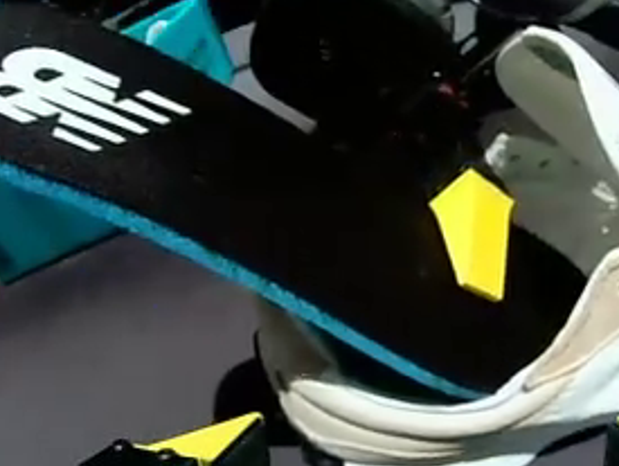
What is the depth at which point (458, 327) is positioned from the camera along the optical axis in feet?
0.434

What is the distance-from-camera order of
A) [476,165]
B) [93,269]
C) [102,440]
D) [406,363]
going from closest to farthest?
1. [406,363]
2. [476,165]
3. [102,440]
4. [93,269]

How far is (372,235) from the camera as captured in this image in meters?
0.136

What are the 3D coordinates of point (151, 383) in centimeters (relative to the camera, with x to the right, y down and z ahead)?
(-11.2, 9.8, 30.1)

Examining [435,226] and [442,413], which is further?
[435,226]

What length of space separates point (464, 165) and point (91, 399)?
30.6 centimetres

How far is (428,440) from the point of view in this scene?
135 mm

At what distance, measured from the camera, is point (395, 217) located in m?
0.147

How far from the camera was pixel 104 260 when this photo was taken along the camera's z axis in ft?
1.466

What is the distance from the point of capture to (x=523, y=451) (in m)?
0.165

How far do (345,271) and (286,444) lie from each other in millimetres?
151

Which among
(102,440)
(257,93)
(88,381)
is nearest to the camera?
(102,440)

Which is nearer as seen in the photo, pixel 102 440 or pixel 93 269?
pixel 102 440

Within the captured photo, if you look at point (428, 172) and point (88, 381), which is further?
point (88, 381)

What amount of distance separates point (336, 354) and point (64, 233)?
0.424 meters

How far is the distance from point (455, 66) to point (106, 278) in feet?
1.181

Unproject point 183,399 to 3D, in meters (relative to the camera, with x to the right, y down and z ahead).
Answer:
(-0.084, 0.101, 0.281)

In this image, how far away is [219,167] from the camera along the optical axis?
0.396 feet

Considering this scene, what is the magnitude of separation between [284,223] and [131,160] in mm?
41

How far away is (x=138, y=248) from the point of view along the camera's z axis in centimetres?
43.4

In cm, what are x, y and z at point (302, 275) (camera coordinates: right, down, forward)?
(-0.2, 1.0, 11.3)

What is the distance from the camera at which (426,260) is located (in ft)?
0.467
